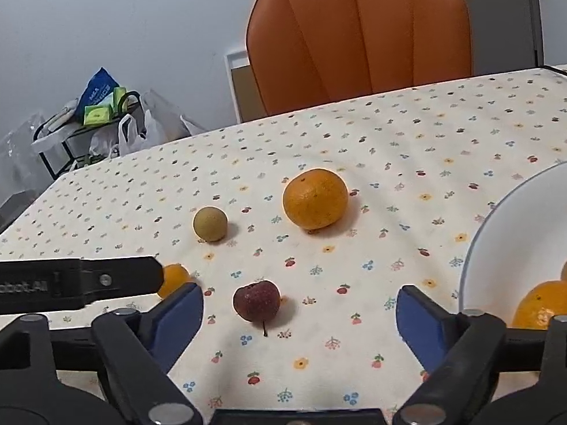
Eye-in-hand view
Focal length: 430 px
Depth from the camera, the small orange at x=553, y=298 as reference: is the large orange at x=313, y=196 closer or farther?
Farther.

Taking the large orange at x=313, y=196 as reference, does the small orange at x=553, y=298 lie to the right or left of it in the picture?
Right.

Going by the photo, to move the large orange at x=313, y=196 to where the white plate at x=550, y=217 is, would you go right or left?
Right.

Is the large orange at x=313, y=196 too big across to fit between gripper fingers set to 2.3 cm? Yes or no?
Yes.

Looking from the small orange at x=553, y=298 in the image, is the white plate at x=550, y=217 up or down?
Up.

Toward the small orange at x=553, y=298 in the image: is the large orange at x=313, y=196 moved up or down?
Down.

